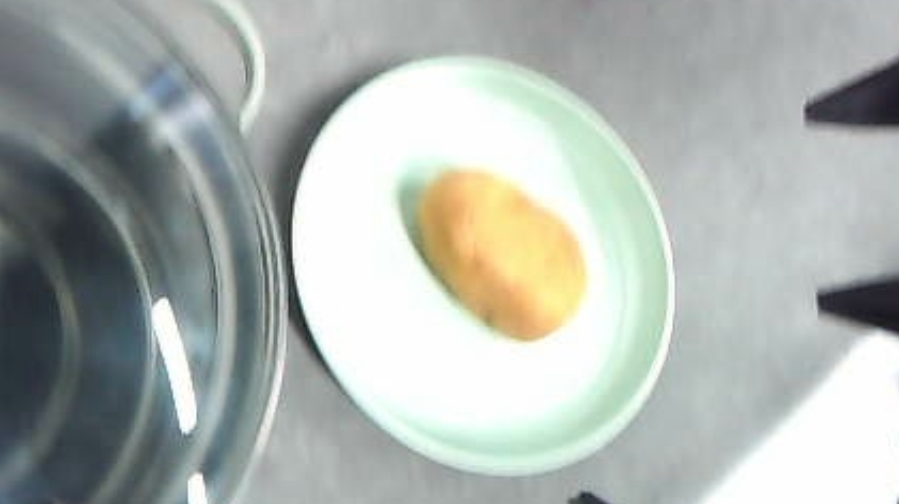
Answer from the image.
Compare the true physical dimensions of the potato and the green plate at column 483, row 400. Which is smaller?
The potato.
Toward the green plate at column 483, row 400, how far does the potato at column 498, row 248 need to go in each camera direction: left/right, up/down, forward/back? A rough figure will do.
Left: 0 centimetres, down: 7 centimetres, forward: 2 centimetres.
